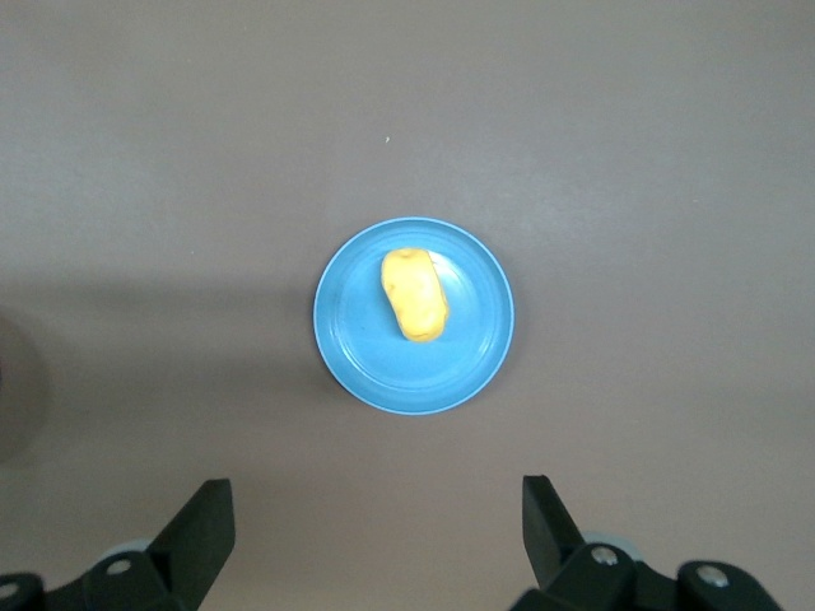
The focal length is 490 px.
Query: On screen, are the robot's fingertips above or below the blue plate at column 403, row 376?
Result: below
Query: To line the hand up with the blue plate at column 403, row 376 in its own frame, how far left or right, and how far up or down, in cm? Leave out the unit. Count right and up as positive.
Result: (0.6, -5.0)
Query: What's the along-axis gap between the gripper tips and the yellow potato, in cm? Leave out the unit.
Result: 29.5
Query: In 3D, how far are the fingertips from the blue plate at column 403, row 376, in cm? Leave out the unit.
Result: 34.4
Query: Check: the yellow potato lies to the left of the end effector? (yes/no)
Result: no
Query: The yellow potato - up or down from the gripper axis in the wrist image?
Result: up
